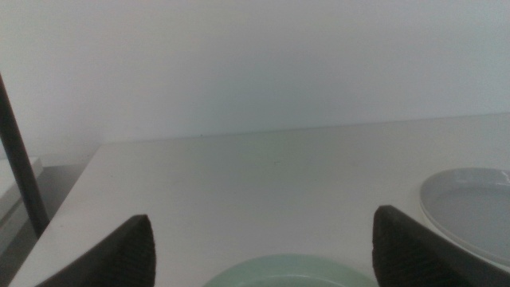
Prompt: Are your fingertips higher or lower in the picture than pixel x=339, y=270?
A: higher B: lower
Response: A

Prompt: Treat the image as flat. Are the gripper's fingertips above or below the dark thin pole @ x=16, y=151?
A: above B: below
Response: B

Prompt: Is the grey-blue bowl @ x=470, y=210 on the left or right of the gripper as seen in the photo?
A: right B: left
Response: A

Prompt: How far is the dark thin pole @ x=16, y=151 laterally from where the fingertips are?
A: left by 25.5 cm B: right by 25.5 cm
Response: A

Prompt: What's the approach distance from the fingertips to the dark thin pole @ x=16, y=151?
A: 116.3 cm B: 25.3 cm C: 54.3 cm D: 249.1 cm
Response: B

